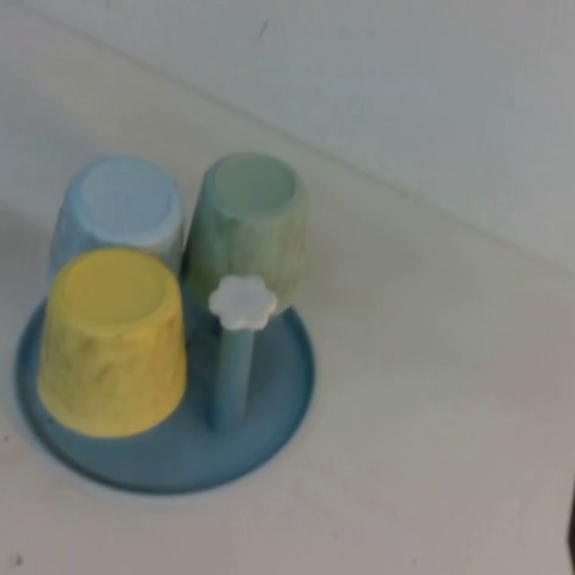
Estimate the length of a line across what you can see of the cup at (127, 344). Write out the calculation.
Actual size ≈ 6.7 cm
Opposite edges: (43, 334), (184, 351)
Size in the image = √((184 − 43)² + (351 − 334)²) = 142 px
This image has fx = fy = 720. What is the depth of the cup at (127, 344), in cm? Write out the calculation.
Depth = focal length × actual size ÷ size in the image = 720 × 6.7 ÷ 142 = 34.0 cm
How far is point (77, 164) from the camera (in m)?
0.56
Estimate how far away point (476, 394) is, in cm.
51.0
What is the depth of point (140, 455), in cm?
43.8
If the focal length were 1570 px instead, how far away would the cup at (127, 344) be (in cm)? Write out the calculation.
Depth = focal length × actual size ÷ size in the image = 1570 × 6.7 ÷ 142 = 74.1 cm
